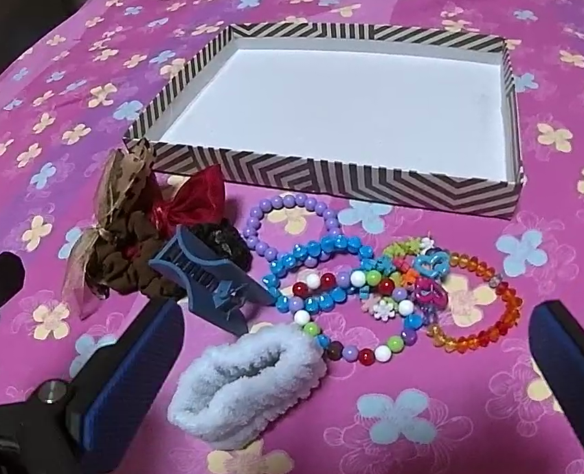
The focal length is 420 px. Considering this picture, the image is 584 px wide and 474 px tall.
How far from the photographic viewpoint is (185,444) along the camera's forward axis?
21.9 centimetres

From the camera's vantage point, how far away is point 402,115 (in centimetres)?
36.0

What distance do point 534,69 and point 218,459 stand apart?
0.465 metres

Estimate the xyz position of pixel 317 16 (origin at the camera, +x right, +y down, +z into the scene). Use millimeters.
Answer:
(27, -286, 495)

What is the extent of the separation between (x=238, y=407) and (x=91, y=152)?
0.340 metres

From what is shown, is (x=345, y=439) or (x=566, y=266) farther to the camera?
(x=566, y=266)

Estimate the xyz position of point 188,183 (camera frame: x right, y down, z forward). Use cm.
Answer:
(-7.5, -3.7, 29.7)

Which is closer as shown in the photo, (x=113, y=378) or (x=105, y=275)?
(x=113, y=378)

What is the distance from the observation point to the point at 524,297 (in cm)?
23.3

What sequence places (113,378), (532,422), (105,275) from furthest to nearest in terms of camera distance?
(105,275)
(532,422)
(113,378)

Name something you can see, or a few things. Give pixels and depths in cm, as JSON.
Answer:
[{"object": "empty chevron-striped box", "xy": [352, 176], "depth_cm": 28.6}, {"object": "fluffy white scrunchie", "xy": [249, 382], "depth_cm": 19.3}]

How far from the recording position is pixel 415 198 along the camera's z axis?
0.930 feet

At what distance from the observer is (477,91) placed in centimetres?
36.6

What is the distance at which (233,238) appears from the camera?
0.277 metres

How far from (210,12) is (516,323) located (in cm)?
63.5

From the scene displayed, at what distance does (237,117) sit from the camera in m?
0.401

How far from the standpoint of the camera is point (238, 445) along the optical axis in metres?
0.205

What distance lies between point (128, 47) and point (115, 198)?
43.0 cm
